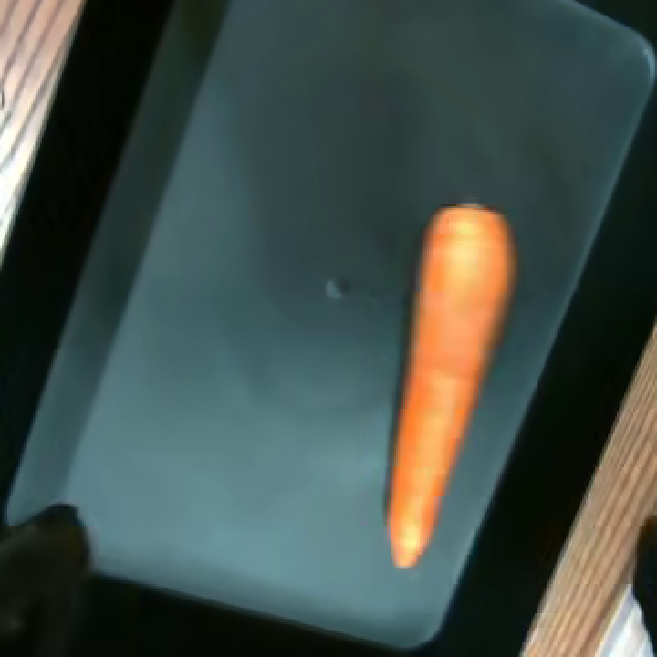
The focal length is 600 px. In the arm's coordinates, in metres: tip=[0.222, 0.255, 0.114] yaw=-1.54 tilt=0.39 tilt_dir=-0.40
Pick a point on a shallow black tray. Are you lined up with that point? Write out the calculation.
Shallow black tray: pixel (234, 274)
Going straight down, the gripper lands at: (303, 389)
Error right in the picture ≈ -0.024 m
Error up in the picture ≈ 0.041 m
Picture right, in the arm's axes = (cos(yaw), sin(yaw)) = (cos(-1.54), sin(-1.54)) = (0.031, -1.000)
Picture up, in the arm's axes = (-sin(yaw), cos(yaw)) = (1.000, 0.031)
Move = error right · picture right + error up · picture up = -0.024 · (0.031, -1.000) + 0.041 · (1.000, 0.031) = (0.040, 0.025) m
Target = tip + move = (0.222, 0.255) + (0.040, 0.025) = (0.262, 0.280) m
Distance to move = √(0.040² + 0.025²) = 0.047 m
Lined up (within 0.02 m)? 0.047 ≥ 0.02, so no
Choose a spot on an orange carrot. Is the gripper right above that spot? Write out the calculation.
Orange carrot: pixel (448, 373)
Going straight down, the gripper lands at: (303, 389)
Error right in the picture ≈ 0.049 m
Error up in the picture ≈ 0.007 m
Picture right, in the arm's axes = (cos(yaw), sin(yaw)) = (cos(-1.54), sin(-1.54)) = (0.031, -1.000)
Picture up, in the arm's axes = (-sin(yaw), cos(yaw)) = (1.000, 0.031)
Move = error right · picture right + error up · picture up = 0.049 · (0.031, -1.000) + 0.007 · (1.000, 0.031) = (0.009, -0.049) m
Target = tip + move = (0.222, 0.255) + (0.009, -0.049) = (0.231, 0.206) m
Distance to move = √(0.009² + (-0.049)²) = 0.050 m
Lined up (within 0.02 m)? 0.050 ≥ 0.02, so no
